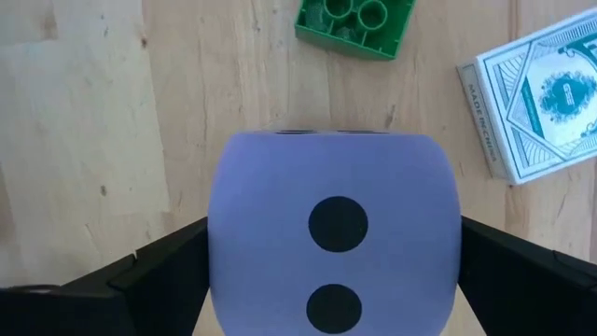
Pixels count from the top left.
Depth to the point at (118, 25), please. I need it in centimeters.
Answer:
15.6 cm.
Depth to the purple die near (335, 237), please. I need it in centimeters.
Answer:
8.7 cm.
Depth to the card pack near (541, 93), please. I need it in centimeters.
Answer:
13.9 cm.
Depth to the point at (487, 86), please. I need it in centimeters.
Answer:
14.0 cm.
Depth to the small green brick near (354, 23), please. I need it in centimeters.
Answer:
13.6 cm.
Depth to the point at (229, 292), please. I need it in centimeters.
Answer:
9.0 cm.
